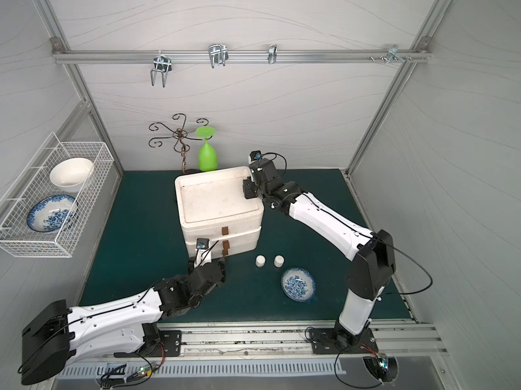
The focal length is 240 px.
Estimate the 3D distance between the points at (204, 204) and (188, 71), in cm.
49.0
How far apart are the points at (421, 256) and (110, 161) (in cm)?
94.1
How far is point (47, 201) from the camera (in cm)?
65.3
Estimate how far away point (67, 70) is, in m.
0.845
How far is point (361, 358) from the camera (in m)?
0.726
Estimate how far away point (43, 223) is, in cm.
64.0
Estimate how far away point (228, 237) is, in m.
0.820
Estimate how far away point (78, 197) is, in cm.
62.6
